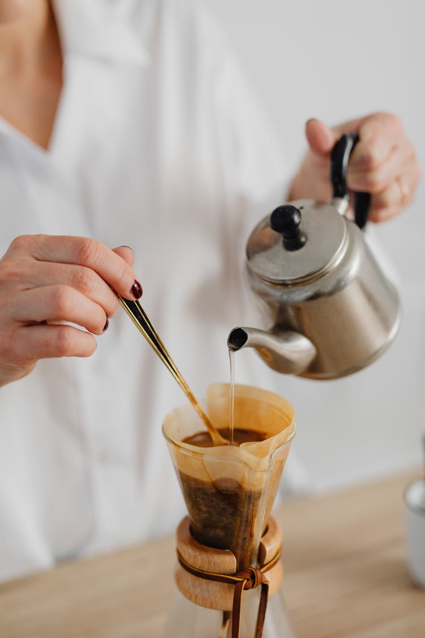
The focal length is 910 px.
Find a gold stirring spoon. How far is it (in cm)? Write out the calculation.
Location: (168, 360)
Edge pixels: (119, 296), (222, 444)
Size in the image = √((222 - 119)² + (444 - 296)²) = 180 px
Physical size ≈ 12.1 cm
Distance from the camera = focal length × physical size / size in the image = 910 × 12.1 / 180 = 61.2 cm
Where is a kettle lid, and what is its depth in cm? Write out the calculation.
Location: (296, 241)
Edge pixels: (247, 266), (344, 219)
Size in the image = √((344 - 247)² + (266 - 219)²) = 108 px
Physical size ≈ 7.6 cm
Distance from the camera = focal length × physical size / size in the image = 910 × 7.6 / 108 = 64.0 cm
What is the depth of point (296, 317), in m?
0.651
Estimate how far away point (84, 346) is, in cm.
59.3
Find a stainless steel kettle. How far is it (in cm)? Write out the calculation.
Location: (319, 284)
Edge pixels: (315, 378), (344, 135)
Size in the image = √((344 - 315)² + (378 - 135)²) = 245 px
Physical size ≈ 17.6 cm
Distance from the camera = focal length × physical size / size in the image = 910 × 17.6 / 245 = 65.4 cm
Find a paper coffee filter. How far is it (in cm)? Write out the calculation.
Location: (232, 469)
Edge pixels: (239, 386), (239, 567)
Size in the image = 567 - 386 = 181 px
Physical size ≈ 11.8 cm
Distance from the camera = focal length × physical size / size in the image = 910 × 11.8 / 181 = 59.3 cm
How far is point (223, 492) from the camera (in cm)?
57.8
